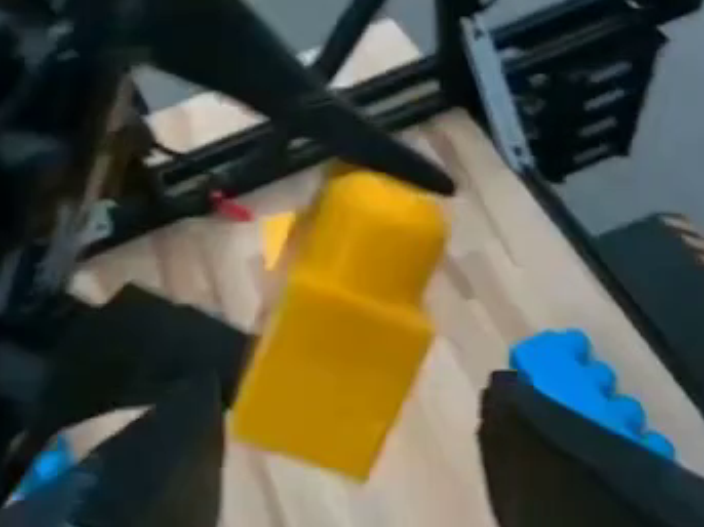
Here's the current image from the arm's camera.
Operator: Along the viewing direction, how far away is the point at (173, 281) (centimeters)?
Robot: The camera sees the point at (173, 281) at a depth of 65.1 centimeters.
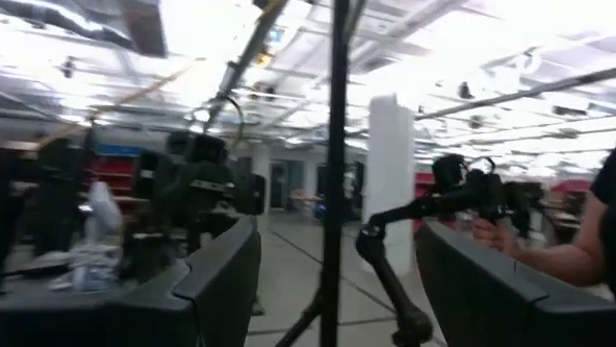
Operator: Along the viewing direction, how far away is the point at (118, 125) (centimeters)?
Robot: The camera sees the point at (118, 125) at a depth of 488.6 centimeters.
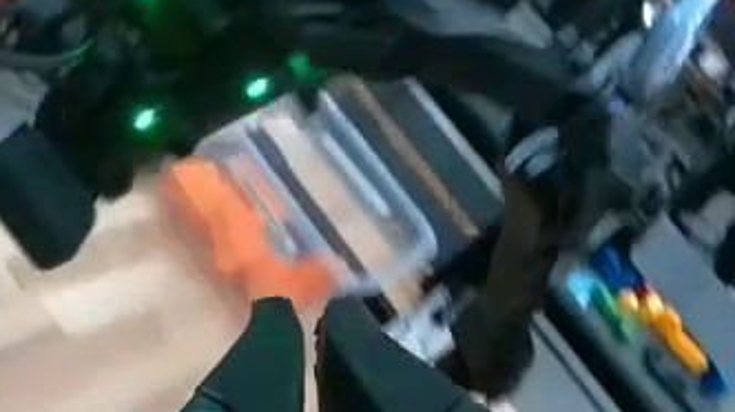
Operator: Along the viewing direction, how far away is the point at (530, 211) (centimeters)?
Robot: The camera sees the point at (530, 211) at a depth of 55.0 centimeters.
